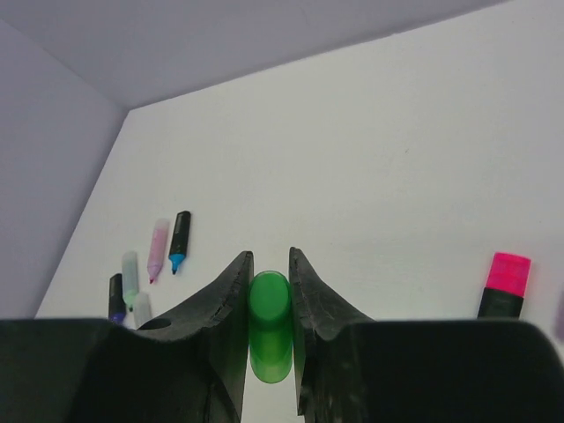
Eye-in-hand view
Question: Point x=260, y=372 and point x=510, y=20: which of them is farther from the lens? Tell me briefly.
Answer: Depth comparison of point x=260, y=372 and point x=510, y=20: the farther is point x=510, y=20.

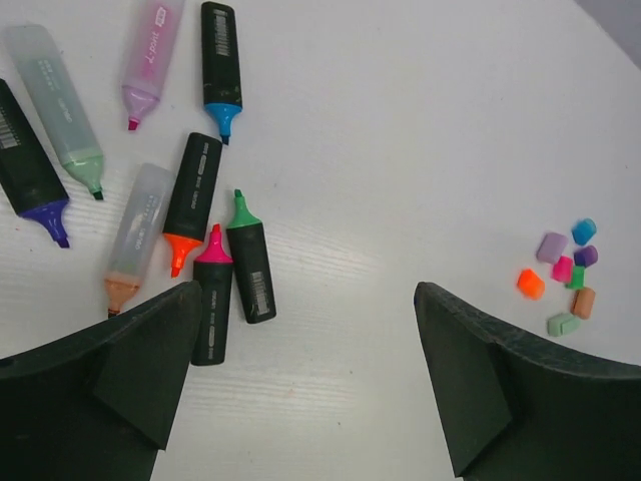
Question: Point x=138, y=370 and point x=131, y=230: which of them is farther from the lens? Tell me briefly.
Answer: Depth comparison of point x=138, y=370 and point x=131, y=230: the farther is point x=131, y=230.

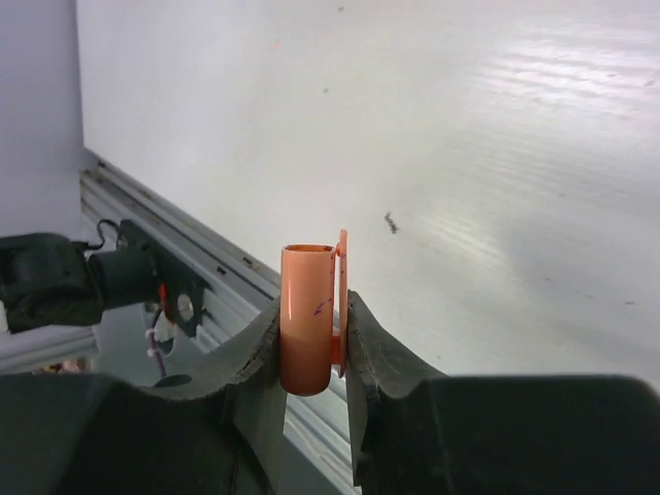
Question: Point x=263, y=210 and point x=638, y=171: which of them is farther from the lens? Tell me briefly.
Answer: Depth comparison of point x=263, y=210 and point x=638, y=171: the farther is point x=263, y=210.

